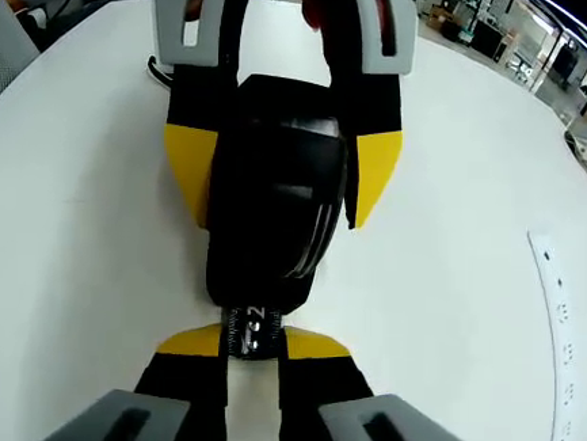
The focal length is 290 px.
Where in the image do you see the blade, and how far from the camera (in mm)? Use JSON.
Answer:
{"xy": [255, 322], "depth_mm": 118}

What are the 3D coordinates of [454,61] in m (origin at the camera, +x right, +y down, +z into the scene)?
(0.320, -0.286, 0.423)

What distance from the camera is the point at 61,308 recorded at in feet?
0.36

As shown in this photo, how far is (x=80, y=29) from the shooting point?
267 mm

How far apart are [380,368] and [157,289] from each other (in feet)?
0.40

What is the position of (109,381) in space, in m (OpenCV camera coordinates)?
(-0.082, 0.080, 0.099)

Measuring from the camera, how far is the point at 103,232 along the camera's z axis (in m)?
0.14

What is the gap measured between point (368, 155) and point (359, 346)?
95 mm

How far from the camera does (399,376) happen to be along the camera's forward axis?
0.432ft

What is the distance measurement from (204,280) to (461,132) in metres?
0.30

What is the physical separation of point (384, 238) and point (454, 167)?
4.87 inches

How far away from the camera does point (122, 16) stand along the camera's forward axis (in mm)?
296

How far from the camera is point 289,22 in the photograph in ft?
1.12

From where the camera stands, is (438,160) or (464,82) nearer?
(438,160)

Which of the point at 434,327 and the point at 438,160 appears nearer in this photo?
the point at 434,327

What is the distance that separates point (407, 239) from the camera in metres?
0.18

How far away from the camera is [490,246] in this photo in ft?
0.63

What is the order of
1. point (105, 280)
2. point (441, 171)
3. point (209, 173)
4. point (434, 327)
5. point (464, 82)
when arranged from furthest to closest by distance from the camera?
1. point (464, 82)
2. point (441, 171)
3. point (434, 327)
4. point (105, 280)
5. point (209, 173)
